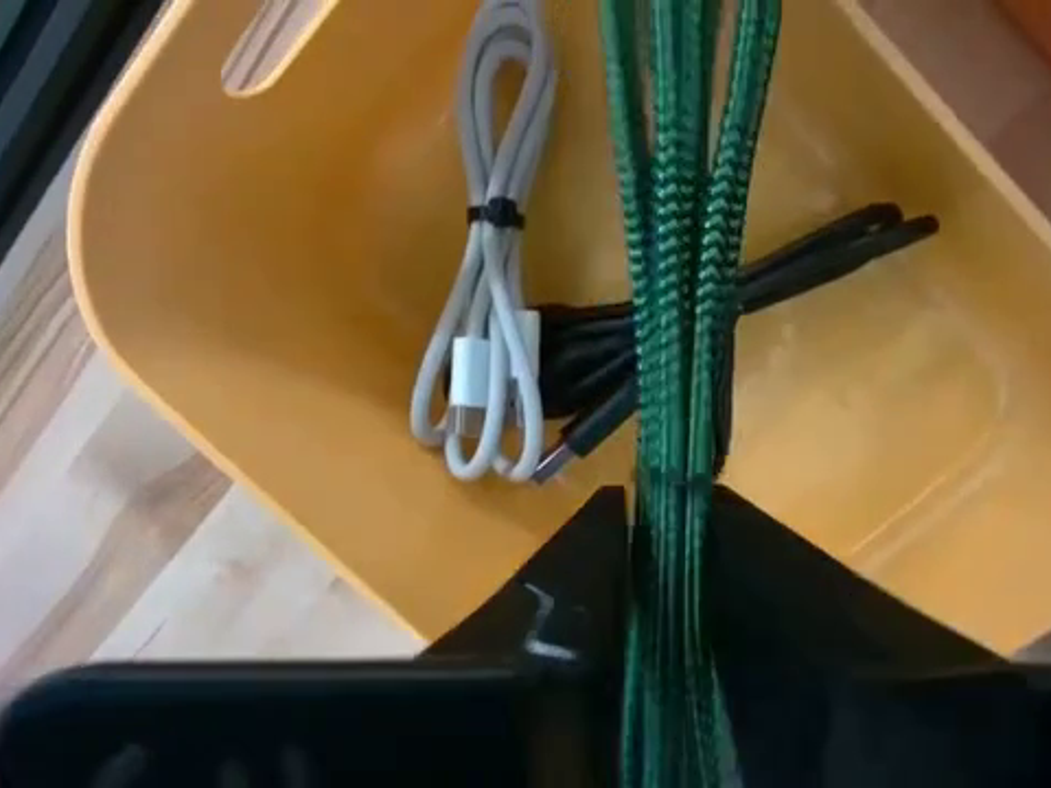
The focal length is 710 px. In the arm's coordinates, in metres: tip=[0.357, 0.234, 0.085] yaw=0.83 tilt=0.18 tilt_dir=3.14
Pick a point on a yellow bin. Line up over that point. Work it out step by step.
Yellow bin: at (235, 285)
Going straight down, the gripper lands at: (677, 524)
Offset right in the image ≈ -0.099 m
Offset up in the image ≈ 0.034 m
Image right, in the arm's axes = (cos(yaw), sin(yaw)) = (cos(0.83), sin(0.83)) = (0.675, 0.738)
Image up, in the arm's axes = (-sin(yaw), cos(yaw)) = (-0.738, 0.675)
Move = offset right × image right + offset up × image up = -0.099 × (0.675, 0.738) + 0.034 × (-0.738, 0.675) = (-0.092, -0.050) m
New position = tip + move = (0.357, 0.234) + (-0.092, -0.050) = (0.265, 0.184) m
Length of the move = √((-0.092)² + (-0.050)²) = 0.105 m
Lined up to begin with (within 0.02 m)? 0.105 ≥ 0.02, so no
